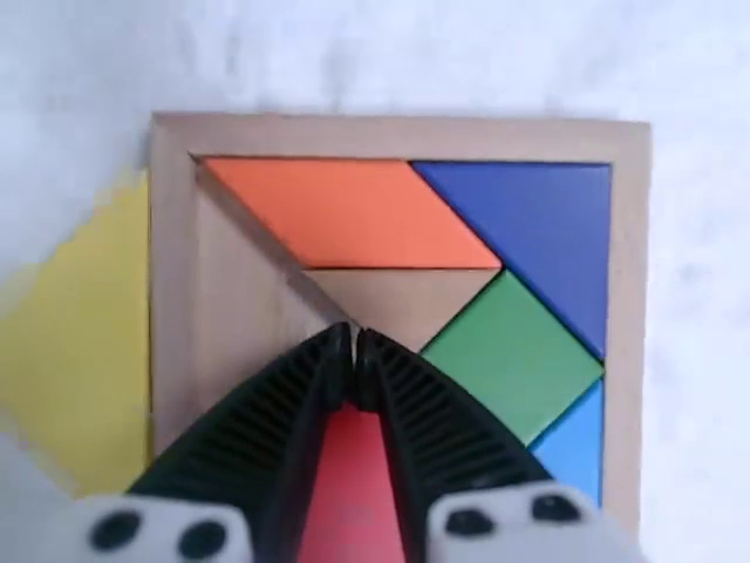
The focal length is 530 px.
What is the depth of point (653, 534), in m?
0.144
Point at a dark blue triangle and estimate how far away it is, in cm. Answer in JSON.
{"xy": [539, 233], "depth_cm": 13.7}
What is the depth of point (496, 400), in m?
0.138
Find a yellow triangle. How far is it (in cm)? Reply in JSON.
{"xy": [76, 340], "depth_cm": 14.0}
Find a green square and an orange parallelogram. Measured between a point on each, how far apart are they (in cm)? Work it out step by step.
Green square: pixel (511, 352), depth ≈ 13.8 cm
Orange parallelogram: pixel (350, 210), depth ≈ 13.6 cm
Offset in the image plane ≈ 5.6 cm
Depth offset = 13.8 − 13.6 = 0.2 cm
Straight-line distance = √(offset in the image plane² + depth offset²) = √(5.6² + 0.2²) = 5.6 cm
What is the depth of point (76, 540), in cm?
7.1
